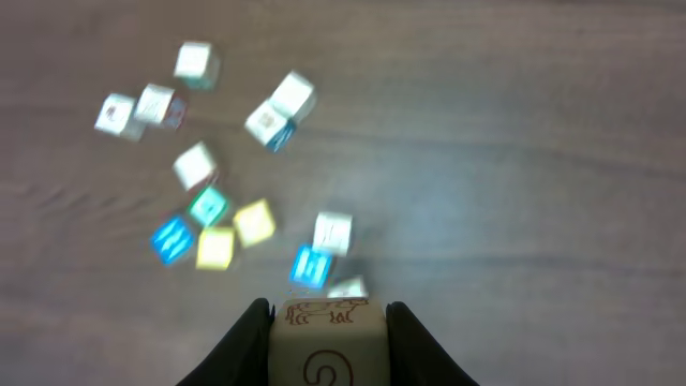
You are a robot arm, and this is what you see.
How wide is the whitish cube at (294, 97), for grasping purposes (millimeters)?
36
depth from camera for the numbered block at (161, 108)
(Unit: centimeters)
33
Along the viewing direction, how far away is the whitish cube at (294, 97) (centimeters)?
32
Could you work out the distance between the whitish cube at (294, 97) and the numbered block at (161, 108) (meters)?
0.13
